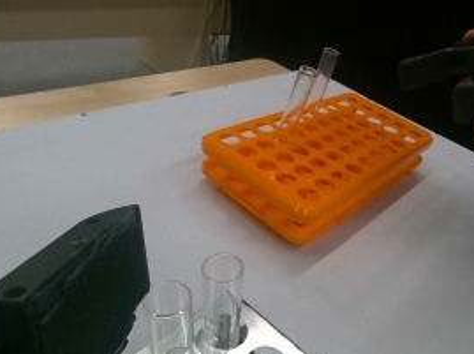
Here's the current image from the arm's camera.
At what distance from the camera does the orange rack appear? 32cm
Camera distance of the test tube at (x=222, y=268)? 14cm
